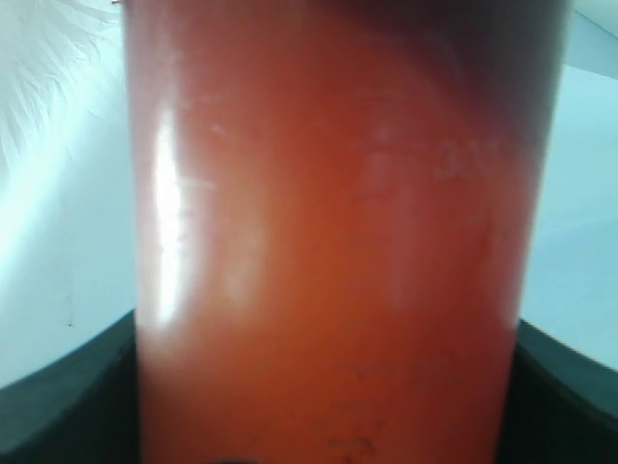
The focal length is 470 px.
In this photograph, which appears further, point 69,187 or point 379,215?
point 69,187

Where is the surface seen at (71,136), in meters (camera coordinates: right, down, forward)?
(-0.207, -0.065, 0.422)

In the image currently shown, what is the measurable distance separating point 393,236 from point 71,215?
41.1cm

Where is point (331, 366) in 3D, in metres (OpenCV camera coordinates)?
(0.003, 0.022, 0.066)

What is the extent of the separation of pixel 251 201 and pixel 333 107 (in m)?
0.016

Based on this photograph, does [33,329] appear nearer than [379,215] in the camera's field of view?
No

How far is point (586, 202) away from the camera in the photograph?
1.354 feet

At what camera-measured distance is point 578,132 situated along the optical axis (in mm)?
420

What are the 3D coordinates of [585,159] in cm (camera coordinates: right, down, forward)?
(24.1, -4.5, 41.7)

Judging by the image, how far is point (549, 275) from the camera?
1.321ft

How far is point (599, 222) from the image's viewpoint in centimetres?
41.2

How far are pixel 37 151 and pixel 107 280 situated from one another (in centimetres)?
13.2

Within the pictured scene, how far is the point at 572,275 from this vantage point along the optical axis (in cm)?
40.4

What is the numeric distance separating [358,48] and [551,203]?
1.337 feet

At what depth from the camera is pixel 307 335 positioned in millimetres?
65

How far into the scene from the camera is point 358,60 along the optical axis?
0.058 m

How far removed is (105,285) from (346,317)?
1.271ft

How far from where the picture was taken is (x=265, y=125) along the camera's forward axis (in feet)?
0.201

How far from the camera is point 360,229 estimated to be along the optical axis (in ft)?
0.204

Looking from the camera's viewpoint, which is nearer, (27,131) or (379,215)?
(379,215)
